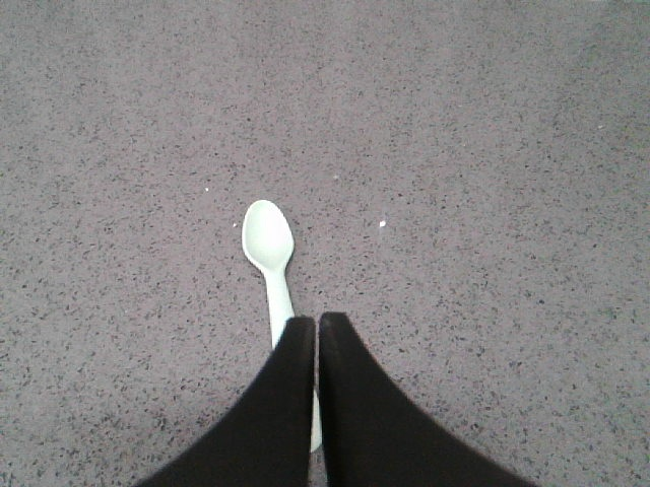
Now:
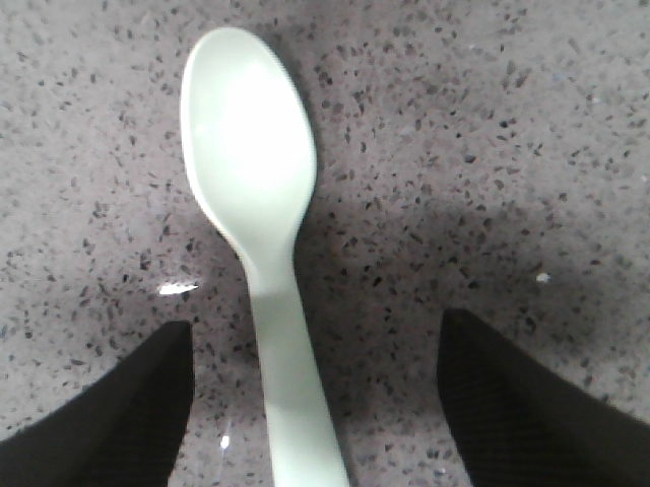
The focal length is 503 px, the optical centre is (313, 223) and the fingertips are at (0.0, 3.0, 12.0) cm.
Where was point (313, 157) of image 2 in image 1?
[292, 243]
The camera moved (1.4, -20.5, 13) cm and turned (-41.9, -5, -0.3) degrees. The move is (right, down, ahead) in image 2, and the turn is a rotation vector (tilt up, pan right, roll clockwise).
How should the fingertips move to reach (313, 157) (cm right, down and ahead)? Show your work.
Same point in image 1: (292, 243)
Lens distortion: small
Corrected for the turn = (292, 243) rotated by (41.9, 5, 0.3) degrees = (340, -194)
Shift in y = -194 - 157 = -351 px
Pixels from centre = -194 - 223 = -417 px
Depth = (focal length × move down - pixels from centre × move ahead) / shift = (503 × (-20.5) - (-417) × 13) / (-351) = (-10311.5 - (-5421)) / (-351) = -4890.5 / (-351) = 13.9 cm
Right of the camera = (x - centre x) × depth / focal length = (313 - 313) × 13.9 / 503 = 0.0 cm
Down from the camera = (y - centre y) × depth / focal length = (157 - 223) × 13.9 / 503 = -1.8 cm
From the fingertips = (right, down, depth) - fingertips = (0.0, -1.8, 13.9) - (0.0, 3.0, 12.0) = (0.0, -4.8, 1.9) cm
Between the fingers? no
